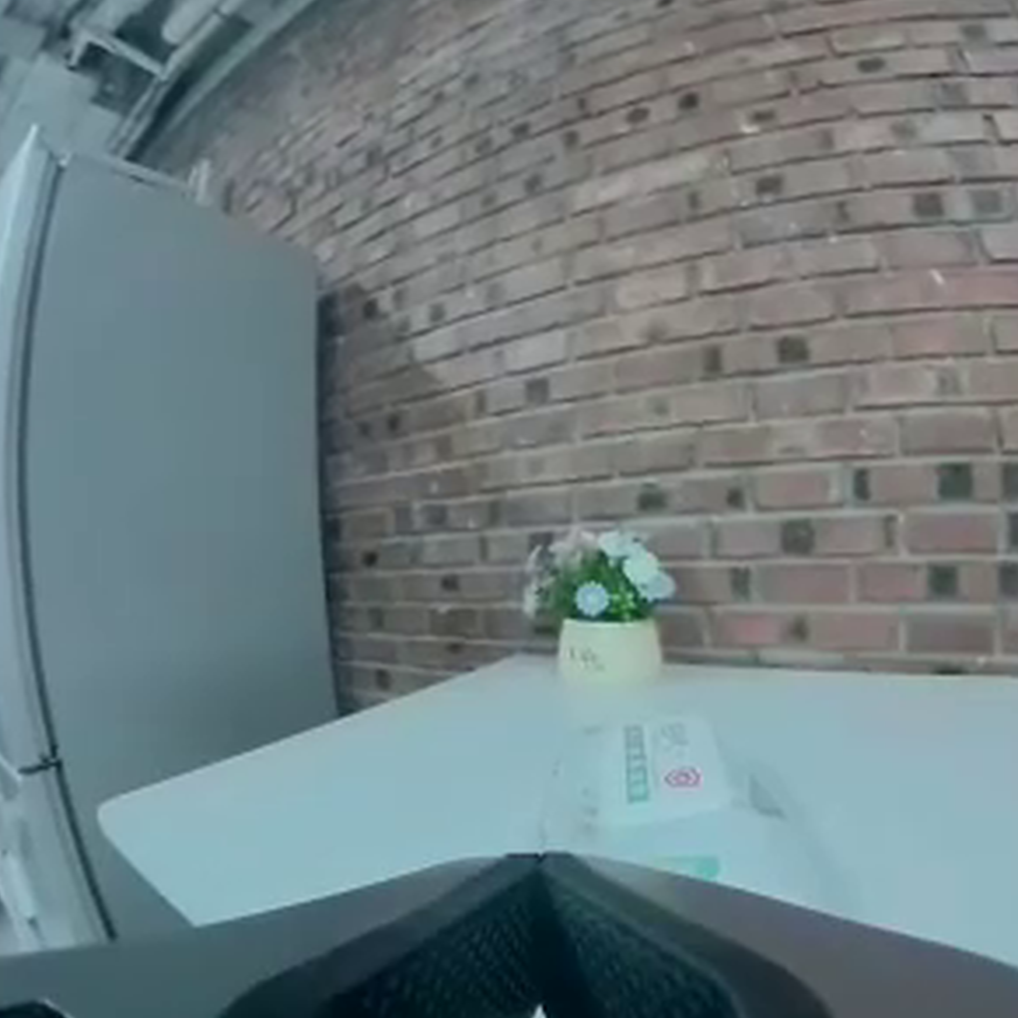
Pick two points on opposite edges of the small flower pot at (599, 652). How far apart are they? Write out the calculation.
Real size ~ 11.8 cm
Opposite edges: (557, 652), (659, 652)
Size in the image = 659 - 557 = 102 px
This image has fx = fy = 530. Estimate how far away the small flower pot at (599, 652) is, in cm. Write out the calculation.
Distance from the camera = focal length * real size / size in the image = 530 * 11.8 / 102 = 61.3 cm
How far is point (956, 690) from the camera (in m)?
0.49
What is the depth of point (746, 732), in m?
0.44
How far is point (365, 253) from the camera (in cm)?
85.7
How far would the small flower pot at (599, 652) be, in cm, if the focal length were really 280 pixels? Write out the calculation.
Distance from the camera = focal length * real size / size in the image = 280 * 11.8 / 102 = 32.4 cm
